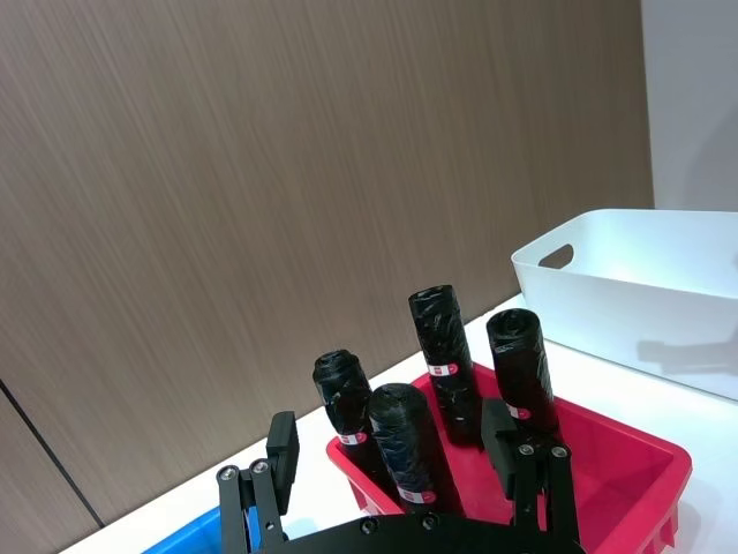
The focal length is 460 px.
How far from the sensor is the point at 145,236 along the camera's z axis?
19.15 inches

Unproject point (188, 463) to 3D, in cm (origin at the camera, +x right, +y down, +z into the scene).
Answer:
(-22.3, 23.6, 55.2)

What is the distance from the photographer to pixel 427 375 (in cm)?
48.7

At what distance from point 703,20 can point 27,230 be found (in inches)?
37.16

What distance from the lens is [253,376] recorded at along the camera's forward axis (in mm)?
569

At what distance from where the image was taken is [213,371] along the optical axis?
54.6 cm

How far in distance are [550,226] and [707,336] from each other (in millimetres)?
370

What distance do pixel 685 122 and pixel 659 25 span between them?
0.17m

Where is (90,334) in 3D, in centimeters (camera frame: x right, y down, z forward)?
(-29.8, 6.8, 47.9)

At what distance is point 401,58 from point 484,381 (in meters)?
0.41

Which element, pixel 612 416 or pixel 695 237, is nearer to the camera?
pixel 612 416

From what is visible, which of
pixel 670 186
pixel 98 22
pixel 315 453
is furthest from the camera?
pixel 670 186

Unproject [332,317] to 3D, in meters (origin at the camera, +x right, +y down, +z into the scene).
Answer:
(-0.050, 0.063, 0.605)

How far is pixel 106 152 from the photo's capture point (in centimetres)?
45.6

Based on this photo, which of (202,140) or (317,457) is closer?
(202,140)

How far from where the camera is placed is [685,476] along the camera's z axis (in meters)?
0.29

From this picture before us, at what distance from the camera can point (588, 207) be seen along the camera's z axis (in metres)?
0.79

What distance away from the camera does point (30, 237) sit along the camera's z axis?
1.445ft

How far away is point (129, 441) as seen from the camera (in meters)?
0.52

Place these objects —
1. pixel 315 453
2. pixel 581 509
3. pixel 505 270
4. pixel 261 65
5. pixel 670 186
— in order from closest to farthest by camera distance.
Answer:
pixel 581 509
pixel 261 65
pixel 315 453
pixel 505 270
pixel 670 186

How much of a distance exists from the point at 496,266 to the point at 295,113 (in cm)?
38.3

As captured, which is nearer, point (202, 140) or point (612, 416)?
point (612, 416)

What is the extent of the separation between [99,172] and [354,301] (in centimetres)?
33.0
